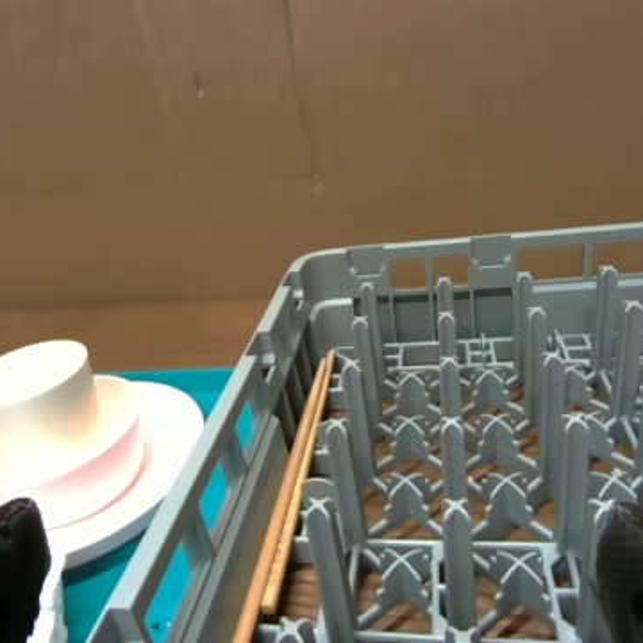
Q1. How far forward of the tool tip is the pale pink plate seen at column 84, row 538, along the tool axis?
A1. 17.6 centimetres

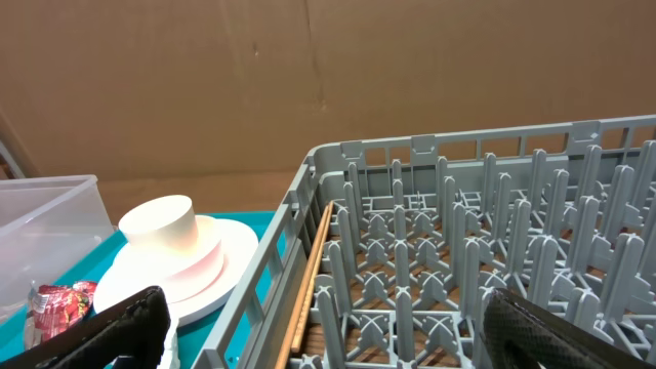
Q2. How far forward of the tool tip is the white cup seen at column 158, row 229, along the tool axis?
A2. 21.1 centimetres

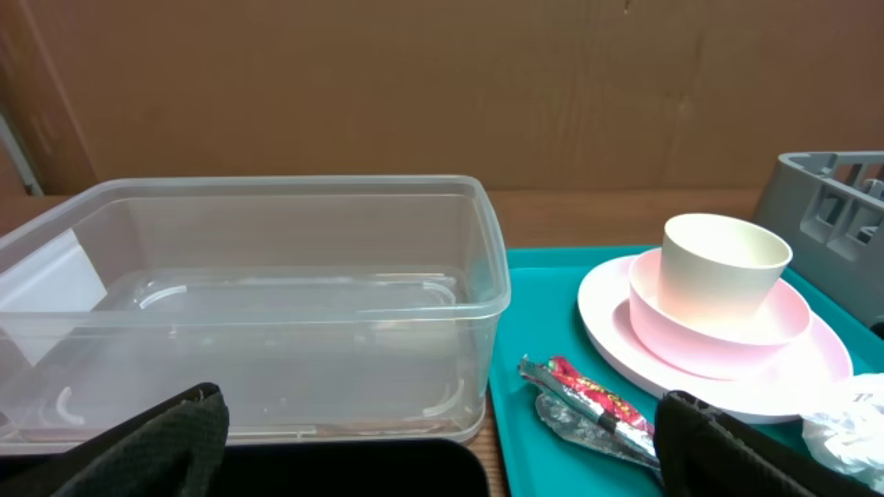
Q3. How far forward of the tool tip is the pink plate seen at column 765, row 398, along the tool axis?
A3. 14.1 centimetres

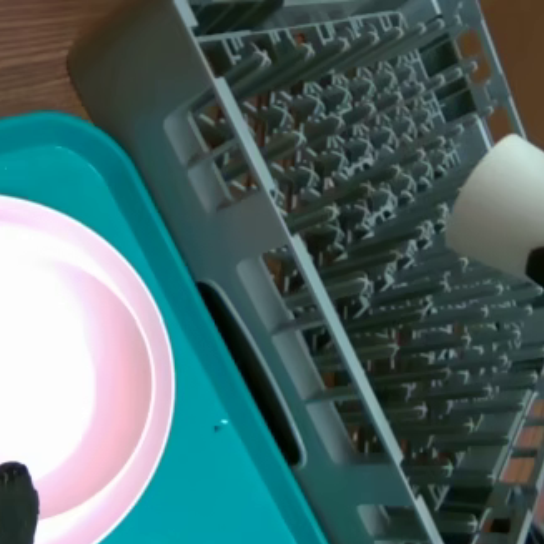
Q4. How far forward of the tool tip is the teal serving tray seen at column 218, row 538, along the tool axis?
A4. 17.4 centimetres

